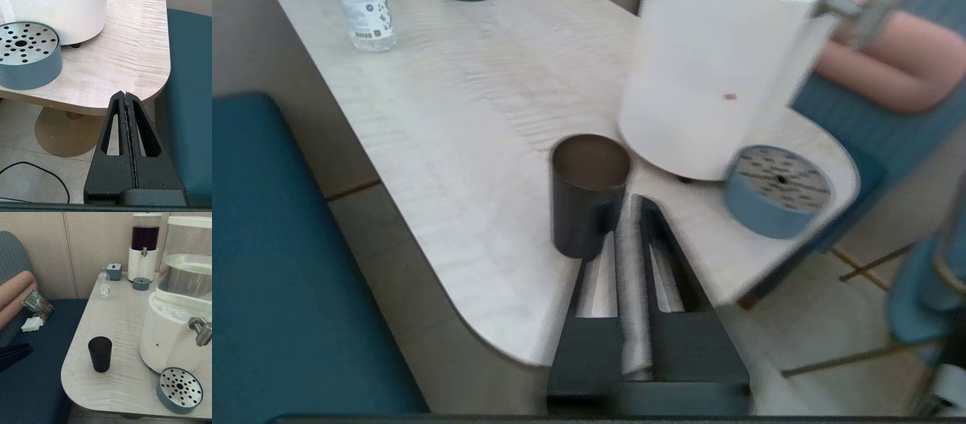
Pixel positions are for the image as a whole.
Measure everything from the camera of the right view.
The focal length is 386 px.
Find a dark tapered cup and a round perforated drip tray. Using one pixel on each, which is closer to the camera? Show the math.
Dark tapered cup: at (586, 194), depth ~ 33.7 cm
Round perforated drip tray: at (774, 190), depth ~ 46.0 cm
Comparison: 33.7 < 46.0
Closer to the camera: dark tapered cup
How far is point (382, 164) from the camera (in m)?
0.474
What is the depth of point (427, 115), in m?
0.557
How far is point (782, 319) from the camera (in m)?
1.304
